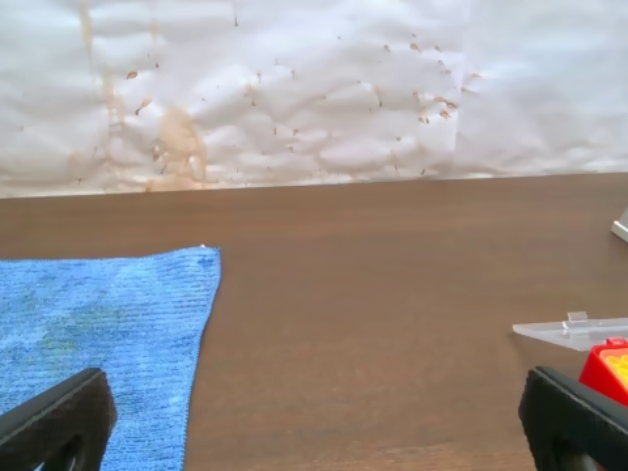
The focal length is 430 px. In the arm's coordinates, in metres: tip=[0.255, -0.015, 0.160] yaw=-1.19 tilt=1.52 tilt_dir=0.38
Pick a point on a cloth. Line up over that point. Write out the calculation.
Cloth: at (8, 322)
Spot straight below the gripper: below the picture
Offset right in the picture ≈ -0.274 m
Offset up in the picture ≈ 0.199 m
Picture right, in the arm's axes = (cos(yaw), sin(yaw)) = (cos(-1.19), sin(-1.19)) = (0.372, -0.928)
Picture up, in the arm's axes = (-sin(yaw), cos(yaw)) = (0.928, 0.372)
Move = offset right × picture right + offset up × picture up = -0.274 × (0.372, -0.928) + 0.199 × (0.928, 0.372) = (0.083, 0.328) m
Goal = tip + move = (0.255, -0.015) + (0.083, 0.328) = (0.338, 0.313) m
Length of the move = √(0.083² + 0.328²) = 0.338 m
Already lined up (within 0.02 m)? 0.338 ≥ 0.02, so no
